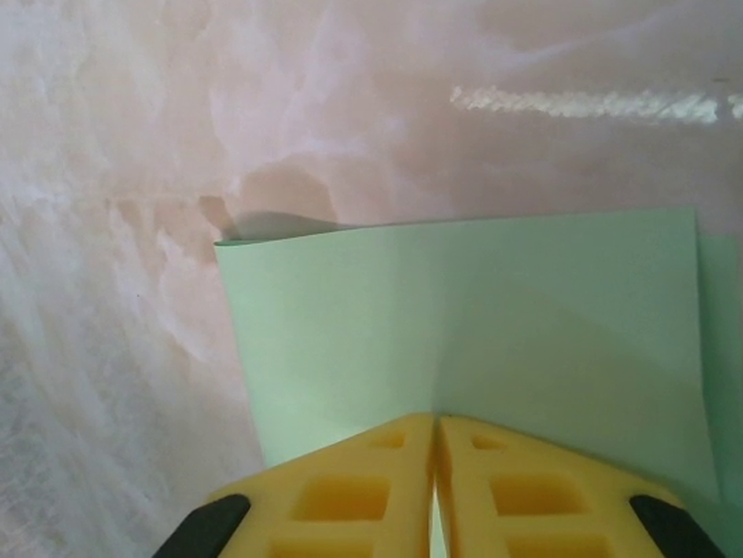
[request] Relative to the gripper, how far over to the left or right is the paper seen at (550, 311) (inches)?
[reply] 0.6 in right
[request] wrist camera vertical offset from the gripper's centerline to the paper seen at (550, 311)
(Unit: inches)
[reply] 1.2 in up
